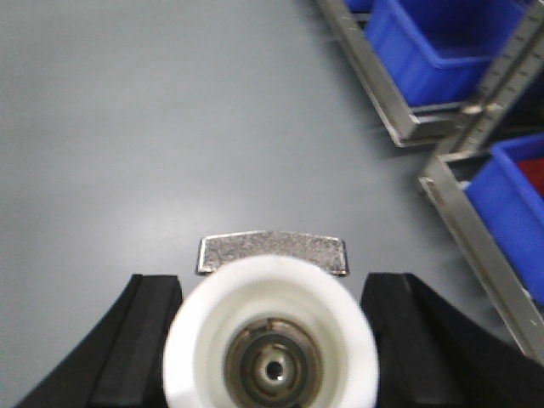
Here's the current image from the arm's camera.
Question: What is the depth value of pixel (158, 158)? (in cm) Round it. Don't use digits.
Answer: One hundred thirty-four centimetres

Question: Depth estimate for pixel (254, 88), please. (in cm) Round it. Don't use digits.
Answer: One hundred sixty-four centimetres

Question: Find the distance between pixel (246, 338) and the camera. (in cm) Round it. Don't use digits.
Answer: Eleven centimetres

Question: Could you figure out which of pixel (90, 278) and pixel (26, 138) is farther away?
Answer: Pixel (26, 138)

